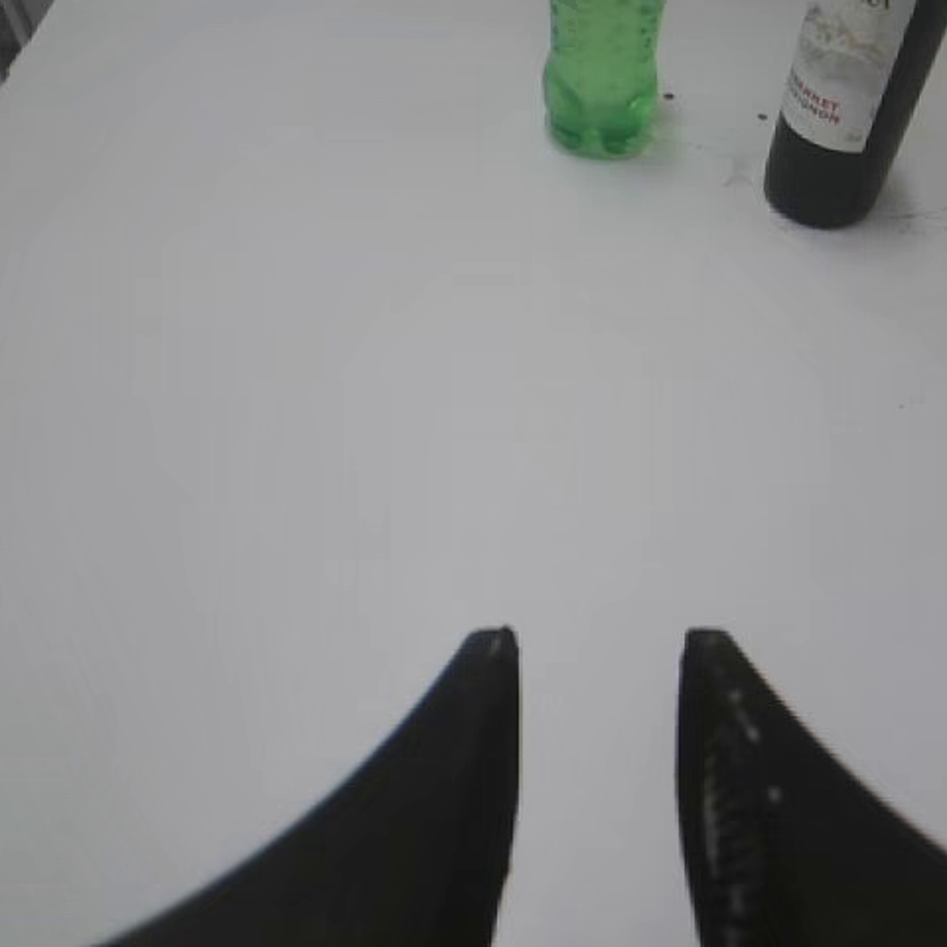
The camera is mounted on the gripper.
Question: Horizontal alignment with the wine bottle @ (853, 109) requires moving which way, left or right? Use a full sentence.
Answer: Relative to the end effector, the wine bottle @ (853, 109) falls on the right.

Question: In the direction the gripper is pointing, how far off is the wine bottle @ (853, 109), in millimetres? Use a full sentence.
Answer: For the fingertips to be even with the wine bottle @ (853, 109), the arm must advance 354 mm.

